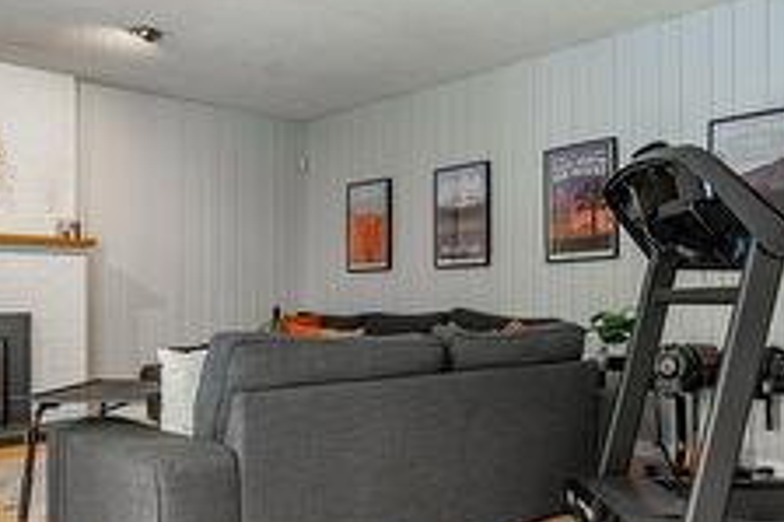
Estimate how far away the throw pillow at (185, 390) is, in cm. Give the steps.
Endpoints: (182, 347), (182, 434)
True size ≈ 29.6 cm
Size in pixels = 434 - 347 = 87 px
Focal length ≈ 820 px
Distance from the camera = focal length · true size / size in pixels = 820 · 29.6 / 87 = 279.0 cm
